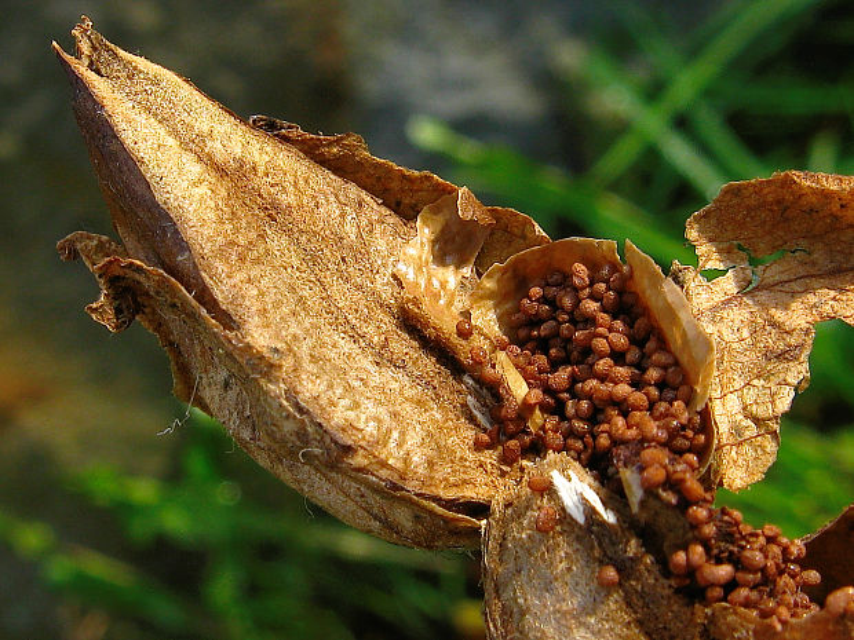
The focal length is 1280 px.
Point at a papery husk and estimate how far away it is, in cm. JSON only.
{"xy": [278, 302], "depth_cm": 4.6}
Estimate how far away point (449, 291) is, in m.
0.051
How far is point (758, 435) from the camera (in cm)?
4.7
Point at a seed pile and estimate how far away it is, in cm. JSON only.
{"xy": [628, 428], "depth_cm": 4.6}
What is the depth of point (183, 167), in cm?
4.7
